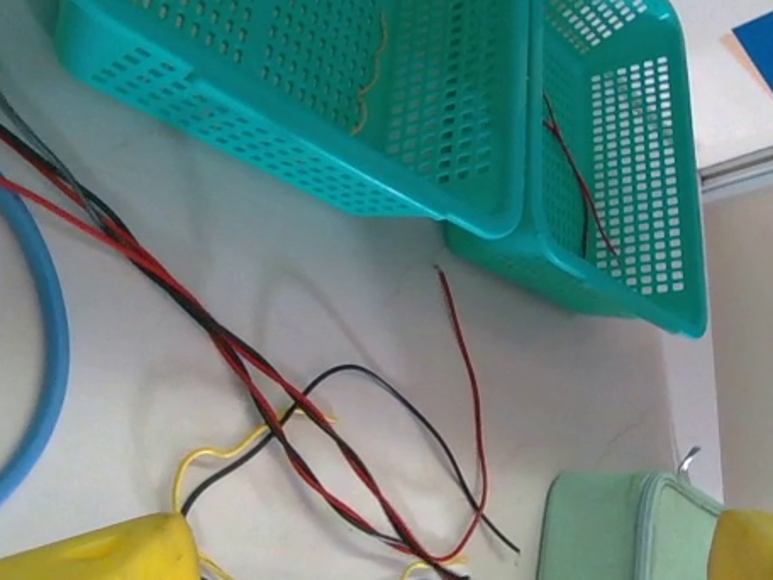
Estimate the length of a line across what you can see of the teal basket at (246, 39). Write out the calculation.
Actual size ~ 25.7 cm
Edges: (65, 64), (526, 64)
Size in pixels = 526 - 65 = 461 px
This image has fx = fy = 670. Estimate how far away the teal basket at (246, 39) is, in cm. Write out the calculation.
Distance = focal length * actual size / size in pixels = 670 * 25.7 / 461 = 37.4 cm
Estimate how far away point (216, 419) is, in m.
0.34
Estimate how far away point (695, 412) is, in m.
0.78
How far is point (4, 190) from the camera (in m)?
0.28
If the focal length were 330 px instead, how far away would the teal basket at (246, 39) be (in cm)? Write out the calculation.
Distance = focal length * actual size / size in pixels = 330 * 25.7 / 461 = 18.4 cm
